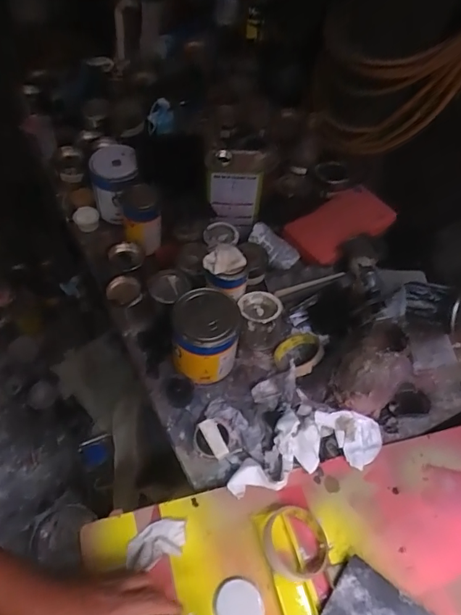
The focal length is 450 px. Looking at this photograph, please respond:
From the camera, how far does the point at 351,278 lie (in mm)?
817

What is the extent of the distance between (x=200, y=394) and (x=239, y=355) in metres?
0.09

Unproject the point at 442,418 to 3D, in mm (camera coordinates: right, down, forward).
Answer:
(338, 178, 747)

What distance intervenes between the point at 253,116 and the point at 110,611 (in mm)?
837

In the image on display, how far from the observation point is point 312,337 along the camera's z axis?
0.78m

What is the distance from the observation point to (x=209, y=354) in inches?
26.15

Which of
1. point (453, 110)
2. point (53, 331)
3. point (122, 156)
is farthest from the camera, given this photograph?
point (53, 331)

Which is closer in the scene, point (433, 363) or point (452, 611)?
point (452, 611)

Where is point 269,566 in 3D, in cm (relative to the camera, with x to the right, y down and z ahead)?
(4.7, 31.9, 57.1)

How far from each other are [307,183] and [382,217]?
17.0 cm

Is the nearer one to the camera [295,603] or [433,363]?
[295,603]

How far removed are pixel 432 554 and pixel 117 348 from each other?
0.95 meters

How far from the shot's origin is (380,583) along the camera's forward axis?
0.57 metres

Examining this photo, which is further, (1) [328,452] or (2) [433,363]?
(2) [433,363]

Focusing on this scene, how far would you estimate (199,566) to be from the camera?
57.1 cm

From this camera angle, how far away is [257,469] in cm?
63.7

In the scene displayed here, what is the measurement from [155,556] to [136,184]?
61.2cm

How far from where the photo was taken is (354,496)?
64.4 cm

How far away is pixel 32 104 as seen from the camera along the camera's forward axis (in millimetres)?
1079

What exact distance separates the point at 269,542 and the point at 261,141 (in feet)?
2.24

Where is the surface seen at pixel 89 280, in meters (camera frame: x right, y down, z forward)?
(-0.467, -0.092, 1.479)

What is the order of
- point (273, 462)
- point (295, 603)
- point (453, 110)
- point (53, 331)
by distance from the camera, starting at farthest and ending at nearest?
point (53, 331) > point (453, 110) > point (273, 462) > point (295, 603)

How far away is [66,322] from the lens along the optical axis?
154.1cm
